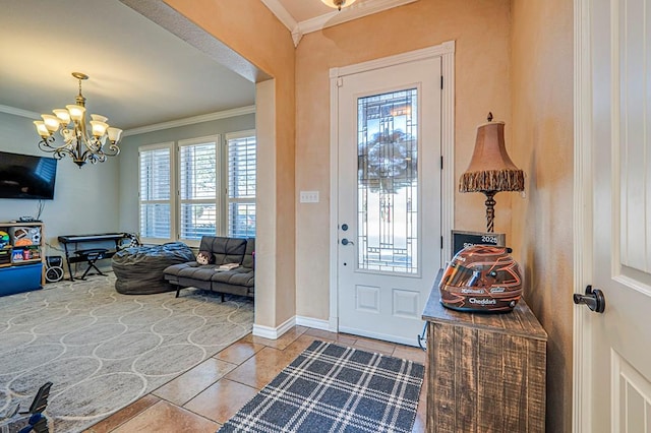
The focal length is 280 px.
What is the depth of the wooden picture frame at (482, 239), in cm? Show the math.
Opposite edges: (450, 243), (505, 243)
Actual size ≈ 32.7 cm
Size in pixels = 505 - 450 = 55 px
Distance = focal length × actual size / size in pixels = 280 × 32.7 / 55 = 166.5 cm
